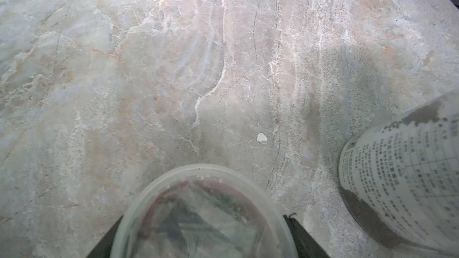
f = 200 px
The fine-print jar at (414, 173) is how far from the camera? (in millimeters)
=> approximately 105 mm
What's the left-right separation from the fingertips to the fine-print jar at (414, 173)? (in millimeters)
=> right: 107 mm
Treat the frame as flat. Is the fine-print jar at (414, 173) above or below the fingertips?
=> above
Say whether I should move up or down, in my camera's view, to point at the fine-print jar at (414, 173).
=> up
